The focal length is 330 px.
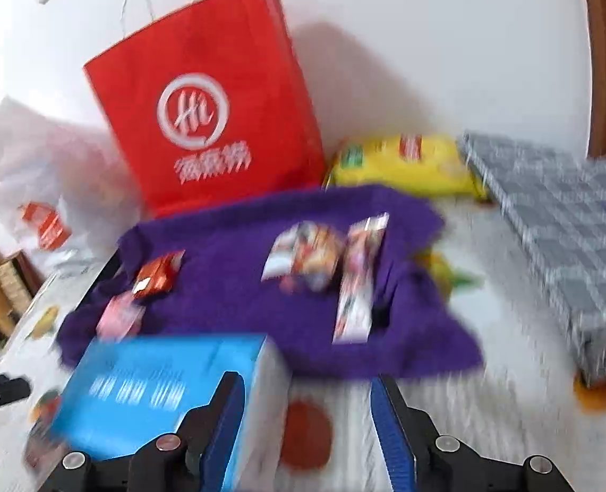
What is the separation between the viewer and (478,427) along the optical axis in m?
0.15

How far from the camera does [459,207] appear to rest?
0.33 meters

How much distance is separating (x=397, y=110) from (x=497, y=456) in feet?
1.36

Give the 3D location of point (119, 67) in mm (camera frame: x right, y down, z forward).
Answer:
(-200, -208, 283)

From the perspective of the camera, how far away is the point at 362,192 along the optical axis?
33.7 centimetres

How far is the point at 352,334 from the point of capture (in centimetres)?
19.8

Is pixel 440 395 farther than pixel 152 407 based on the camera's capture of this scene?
Yes

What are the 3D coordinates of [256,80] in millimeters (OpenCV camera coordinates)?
(-45, -164, 291)

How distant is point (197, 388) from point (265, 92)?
26.9cm

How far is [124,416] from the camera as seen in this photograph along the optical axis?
0.15m

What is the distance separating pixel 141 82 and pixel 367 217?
0.29 meters

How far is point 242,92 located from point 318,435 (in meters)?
0.31

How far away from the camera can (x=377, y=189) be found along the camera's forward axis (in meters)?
0.33

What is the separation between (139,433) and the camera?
0.14 metres

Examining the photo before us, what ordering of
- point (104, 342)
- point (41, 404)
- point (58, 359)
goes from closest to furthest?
point (104, 342)
point (41, 404)
point (58, 359)

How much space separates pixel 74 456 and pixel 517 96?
1.813 ft

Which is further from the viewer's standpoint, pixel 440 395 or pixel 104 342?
pixel 104 342

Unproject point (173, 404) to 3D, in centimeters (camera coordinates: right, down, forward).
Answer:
(-7.0, 8.2, 15.0)

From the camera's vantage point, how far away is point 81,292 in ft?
1.27

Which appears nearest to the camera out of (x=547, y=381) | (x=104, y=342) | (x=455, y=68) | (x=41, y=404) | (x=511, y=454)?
(x=511, y=454)

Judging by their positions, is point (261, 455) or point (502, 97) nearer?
point (261, 455)

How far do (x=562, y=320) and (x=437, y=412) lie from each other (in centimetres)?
11.5

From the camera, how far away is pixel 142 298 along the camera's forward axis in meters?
0.32
